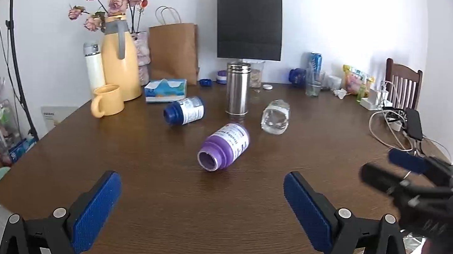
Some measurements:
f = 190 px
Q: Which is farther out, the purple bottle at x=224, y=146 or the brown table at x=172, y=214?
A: The purple bottle.
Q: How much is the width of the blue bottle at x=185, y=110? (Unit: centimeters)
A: 6.0 cm.
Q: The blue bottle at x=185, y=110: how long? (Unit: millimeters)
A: 101 mm.
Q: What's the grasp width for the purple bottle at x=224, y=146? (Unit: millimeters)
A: 61 mm.
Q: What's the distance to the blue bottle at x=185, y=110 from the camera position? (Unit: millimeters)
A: 461 mm.
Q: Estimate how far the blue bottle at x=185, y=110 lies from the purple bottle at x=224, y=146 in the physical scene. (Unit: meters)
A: 0.175 m.
